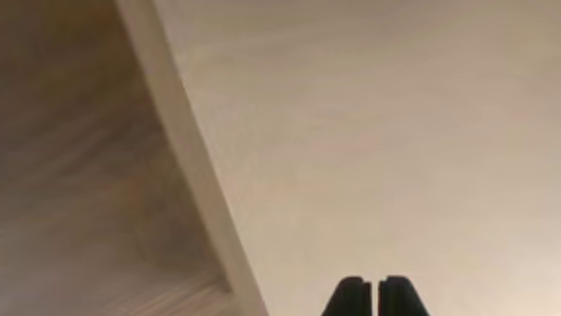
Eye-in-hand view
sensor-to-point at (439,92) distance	0.149 m
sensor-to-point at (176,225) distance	0.245 m
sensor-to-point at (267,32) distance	0.135 m
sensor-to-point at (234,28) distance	0.133 m
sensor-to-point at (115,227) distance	0.239 m
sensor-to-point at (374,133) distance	0.147 m
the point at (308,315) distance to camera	0.152 m
